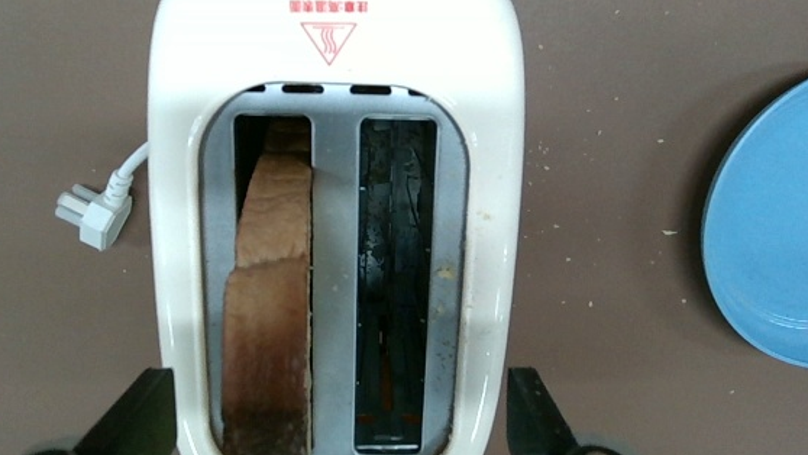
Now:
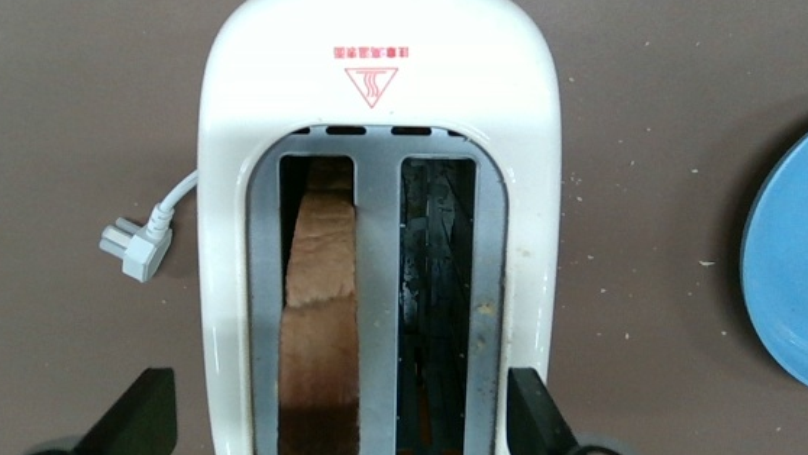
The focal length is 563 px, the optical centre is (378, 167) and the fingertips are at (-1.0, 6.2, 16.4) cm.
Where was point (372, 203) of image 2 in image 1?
[331, 165]
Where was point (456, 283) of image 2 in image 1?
[421, 250]
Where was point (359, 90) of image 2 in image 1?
[316, 46]
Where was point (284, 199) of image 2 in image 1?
[239, 161]
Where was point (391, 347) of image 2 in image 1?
[350, 311]
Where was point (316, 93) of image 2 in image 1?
[271, 48]
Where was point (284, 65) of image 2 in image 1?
[237, 19]
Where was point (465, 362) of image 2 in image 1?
[425, 327]
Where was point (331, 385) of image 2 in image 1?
[277, 347]
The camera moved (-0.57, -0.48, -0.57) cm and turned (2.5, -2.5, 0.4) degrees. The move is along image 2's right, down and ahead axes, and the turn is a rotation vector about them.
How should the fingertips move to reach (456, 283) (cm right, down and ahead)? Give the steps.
Match in image 1: (421, 250)
Lens distortion: small
With the camera's turn undone = (421, 250) rotated by (-2.5, 2.5, -0.4) degrees = (447, 275)
Parallax in x = 447 - 456 = -9 px, too small to triangulate
Depth by eye ≈ 20.8 cm
Right of the camera = (x - centre x) · depth / focal length = (456 - 378) · 20.8 / 563 = 2.9 cm
Down from the camera = (y - centre y) · depth / focal length = (283 - 167) · 20.8 / 563 = 4.3 cm
From the fingertips = (right, down, depth) - fingertips = (2.9, 4.3, 20.8) - (-1.0, 6.2, 16.4) = (3.9, -1.9, 4.4) cm
Between the fingers? no
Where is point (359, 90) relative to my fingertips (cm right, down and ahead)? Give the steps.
Match in image 1: (316, 46)
Lens distortion: small
With the camera's turn undone = (316, 46) rotated by (-2.5, 2.5, -0.4) degrees = (340, 72)
Parallax in x = 340 - 359 = -19 px
Pixels from centre = 340 - 378 = -38 px
Depth = (focal length · move right - pixels from centre · move ahead) / parallax = (563 · (-0.57) - (-38) · (-0.57)) / (-19) = (-320.91 - 21.66) / (-19) = -342.57 / (-19) = 18.0 cm
Right of the camera = (x - centre x) · depth / focal length = (359 - 378) · 18.0 / 563 = -0.6 cm
Down from the camera = (y - centre y) · depth / focal length = (90 - 167) · 18.0 / 563 = -2.5 cm
From the fingertips = (right, down, depth) - fingertips = (-0.6, -2.5, 18.0) - (-1.0, 6.2, 16.4) = (0.4, -8.7, 1.6) cm
Between the fingers? no
